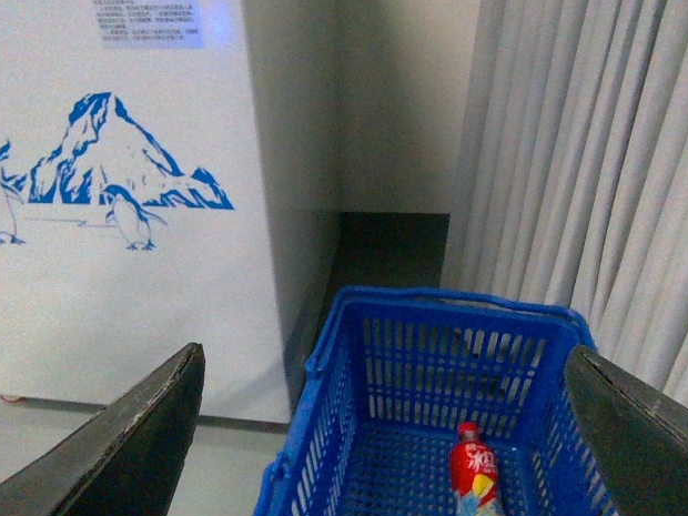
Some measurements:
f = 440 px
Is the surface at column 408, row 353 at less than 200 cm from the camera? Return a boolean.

True

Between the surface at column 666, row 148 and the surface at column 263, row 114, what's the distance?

37.1 cm.

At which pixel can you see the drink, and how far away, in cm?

column 472, row 479, 57.0 cm

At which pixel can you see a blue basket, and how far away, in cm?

column 334, row 366, 55.4 cm

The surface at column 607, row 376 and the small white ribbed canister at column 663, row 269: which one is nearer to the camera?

Can't see any small white ribbed canister.

